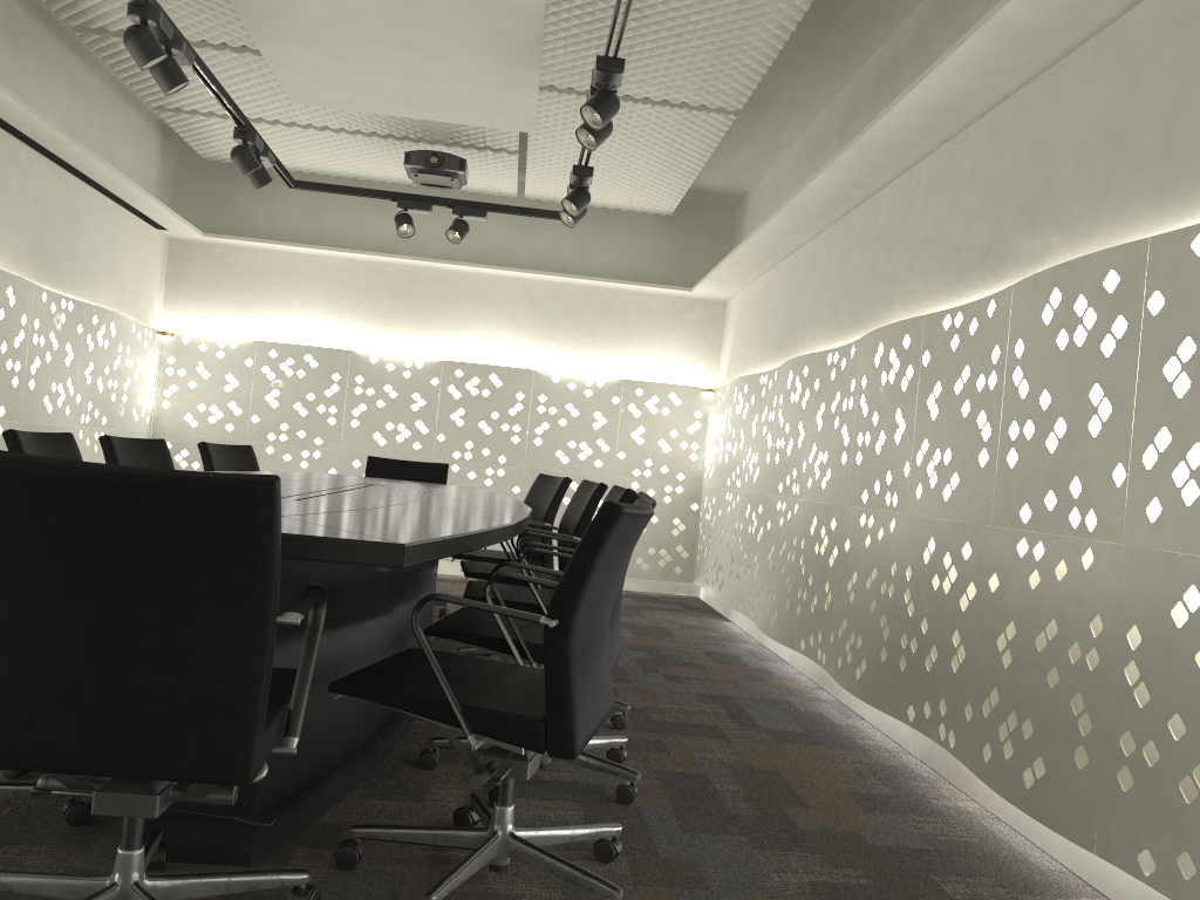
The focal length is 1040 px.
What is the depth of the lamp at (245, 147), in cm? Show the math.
Opposite edges: (236, 125), (249, 174)
Real span ≈ 21.7 cm
Apparent span = √((249 − 236)² + (174 − 125)²) = 51 px
Depth = focal length × real span / apparent span = 1040 × 21.7 / 51 = 442.5 cm
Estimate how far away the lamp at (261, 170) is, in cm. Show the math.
Opposite edges: (248, 145), (262, 187)
Real span ≈ 19.7 cm
Apparent span = √((262 − 248)² + (187 − 145)²) = 44 px
Depth = focal length × real span / apparent span = 1040 × 19.7 / 44 = 465.6 cm
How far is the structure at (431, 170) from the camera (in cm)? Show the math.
Opposite edges: (403, 165), (467, 173)
Real span ≈ 34.9 cm
Apparent span = √((467 − 403)² + (173 − 165)²) = 64 px
Depth = focal length × real span / apparent span = 1040 × 34.9 / 64 = 567.1 cm
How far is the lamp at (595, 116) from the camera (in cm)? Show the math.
Opposite edges: (607, 89), (587, 151)
Real span ≈ 21.8 cm
Apparent span = √((607 − 587)² + (151 − 89)²) = 65 px
Depth = focal length × real span / apparent span = 1040 × 21.8 / 65 = 348.8 cm
